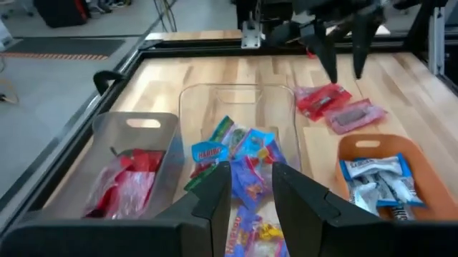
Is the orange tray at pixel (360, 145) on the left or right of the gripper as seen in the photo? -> right
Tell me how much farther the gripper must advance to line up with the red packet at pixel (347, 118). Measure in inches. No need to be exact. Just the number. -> 12
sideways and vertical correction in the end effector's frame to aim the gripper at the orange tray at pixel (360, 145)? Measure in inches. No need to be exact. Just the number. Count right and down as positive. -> [7, 3]
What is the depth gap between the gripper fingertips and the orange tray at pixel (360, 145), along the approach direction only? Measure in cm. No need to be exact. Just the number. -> 22
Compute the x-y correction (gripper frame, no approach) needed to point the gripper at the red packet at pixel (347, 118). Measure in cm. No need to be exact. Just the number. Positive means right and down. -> [21, 7]
